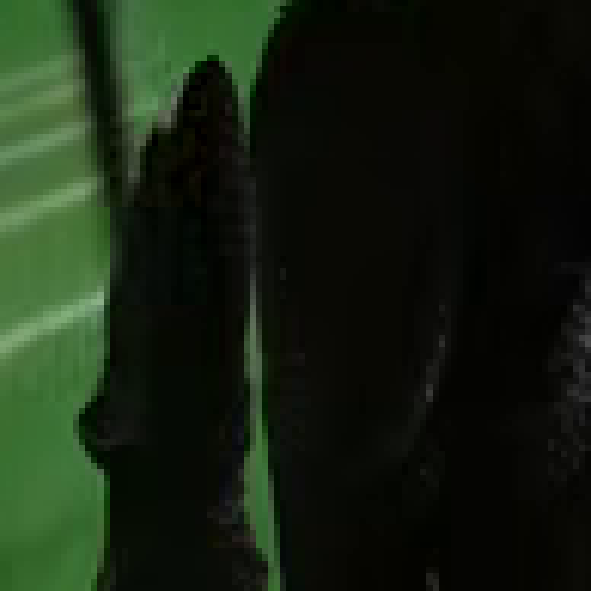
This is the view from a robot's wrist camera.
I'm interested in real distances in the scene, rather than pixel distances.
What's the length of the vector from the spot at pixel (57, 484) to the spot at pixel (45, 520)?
approx. 3.9 cm
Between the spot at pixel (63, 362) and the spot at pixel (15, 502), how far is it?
approx. 14.8 cm
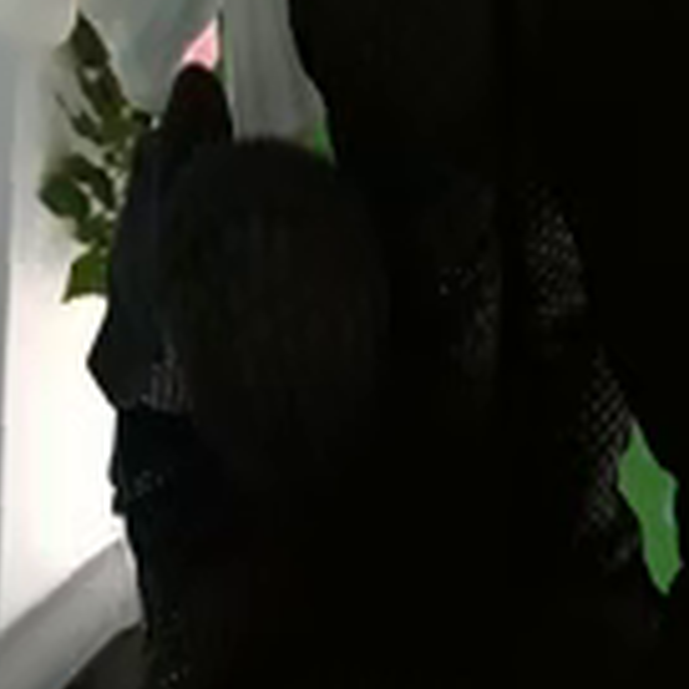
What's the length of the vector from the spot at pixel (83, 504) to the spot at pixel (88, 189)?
approx. 107.5 cm
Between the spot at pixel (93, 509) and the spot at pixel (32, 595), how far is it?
approx. 40.5 cm
